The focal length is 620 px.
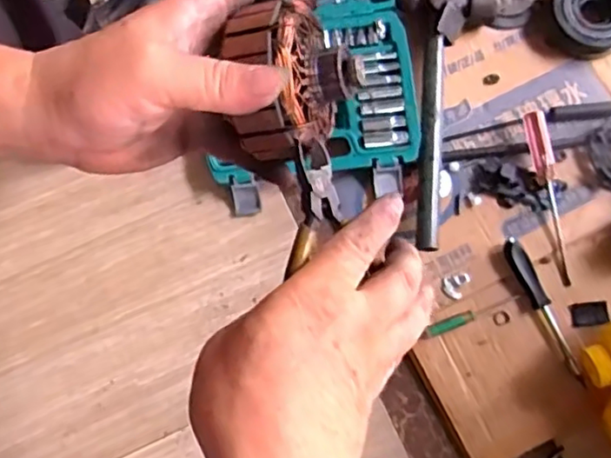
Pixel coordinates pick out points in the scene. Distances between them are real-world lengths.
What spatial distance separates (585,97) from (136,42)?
2.197 feet

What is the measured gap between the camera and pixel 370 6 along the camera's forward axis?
769mm

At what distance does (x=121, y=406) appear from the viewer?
0.70 m

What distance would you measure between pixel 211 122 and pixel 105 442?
50.9cm

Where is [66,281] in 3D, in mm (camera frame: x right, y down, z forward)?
(-286, 62, 734)

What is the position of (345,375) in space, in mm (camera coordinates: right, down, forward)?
(16, 60, 256)

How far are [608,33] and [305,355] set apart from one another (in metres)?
0.70

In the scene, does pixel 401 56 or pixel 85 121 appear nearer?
pixel 85 121

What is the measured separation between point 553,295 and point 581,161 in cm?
16.7

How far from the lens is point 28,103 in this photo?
0.26 metres

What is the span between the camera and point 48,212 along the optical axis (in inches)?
29.57

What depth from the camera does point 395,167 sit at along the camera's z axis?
72.7 centimetres

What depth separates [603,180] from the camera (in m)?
0.73

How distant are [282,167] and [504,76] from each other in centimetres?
54.8

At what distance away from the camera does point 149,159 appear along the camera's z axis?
0.32 m

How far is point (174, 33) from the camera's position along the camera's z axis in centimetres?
27.6

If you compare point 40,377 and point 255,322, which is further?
point 40,377

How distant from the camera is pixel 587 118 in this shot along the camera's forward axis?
75.4cm

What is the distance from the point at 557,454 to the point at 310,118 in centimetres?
55.7

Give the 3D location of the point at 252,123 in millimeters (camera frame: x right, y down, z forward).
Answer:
(-25, -49, 289)
